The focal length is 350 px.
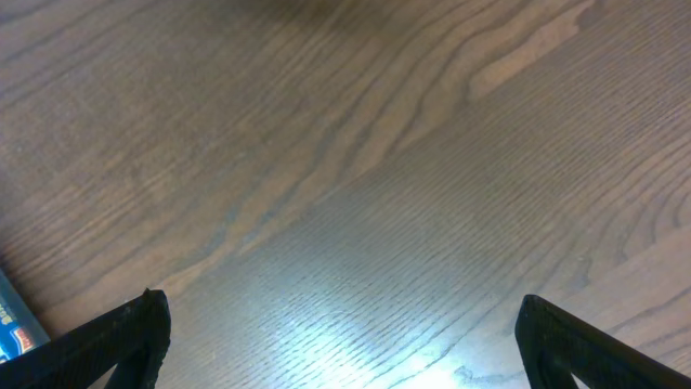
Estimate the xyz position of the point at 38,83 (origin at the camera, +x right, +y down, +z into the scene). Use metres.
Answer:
(-0.236, -0.085, 0.265)

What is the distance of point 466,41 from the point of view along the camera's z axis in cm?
27.1

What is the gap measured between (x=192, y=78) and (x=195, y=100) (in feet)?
0.05

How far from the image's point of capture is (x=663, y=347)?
29.8 cm

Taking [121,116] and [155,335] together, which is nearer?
[155,335]

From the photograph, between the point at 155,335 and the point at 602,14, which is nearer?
the point at 155,335

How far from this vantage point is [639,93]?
278 millimetres

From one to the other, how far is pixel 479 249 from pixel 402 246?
6.3 cm

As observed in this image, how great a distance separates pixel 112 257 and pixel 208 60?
0.17 metres

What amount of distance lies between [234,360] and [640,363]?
0.950ft

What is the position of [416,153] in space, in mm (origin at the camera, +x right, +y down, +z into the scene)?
(56, -32, 277)

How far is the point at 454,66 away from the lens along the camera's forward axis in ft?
0.89

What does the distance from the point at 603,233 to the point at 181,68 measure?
36.2 cm

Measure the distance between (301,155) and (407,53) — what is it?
114mm

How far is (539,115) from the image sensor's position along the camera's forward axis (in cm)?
27.7

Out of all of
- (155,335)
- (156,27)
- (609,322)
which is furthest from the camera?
(609,322)

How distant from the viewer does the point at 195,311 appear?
11.20 inches

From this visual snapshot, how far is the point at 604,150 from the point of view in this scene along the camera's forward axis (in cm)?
28.1

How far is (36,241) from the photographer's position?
276mm

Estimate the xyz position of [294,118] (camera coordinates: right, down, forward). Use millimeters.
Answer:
(-40, -59, 273)

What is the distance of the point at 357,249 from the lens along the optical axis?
283 millimetres

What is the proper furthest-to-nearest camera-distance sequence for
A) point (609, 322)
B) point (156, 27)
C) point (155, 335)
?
point (609, 322) → point (156, 27) → point (155, 335)
